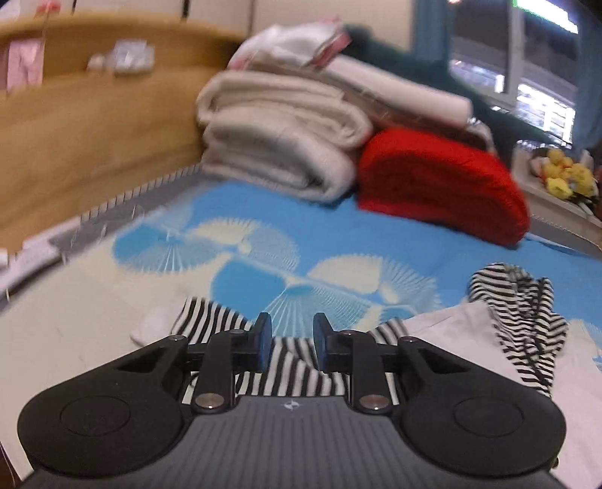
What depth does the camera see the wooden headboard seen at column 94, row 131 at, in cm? About 58.2cm from the camera.
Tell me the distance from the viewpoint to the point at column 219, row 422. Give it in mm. Approximately 52mm.
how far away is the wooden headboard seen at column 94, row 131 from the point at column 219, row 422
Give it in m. Just about 0.851m.
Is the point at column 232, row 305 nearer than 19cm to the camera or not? no
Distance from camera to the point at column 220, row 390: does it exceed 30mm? yes
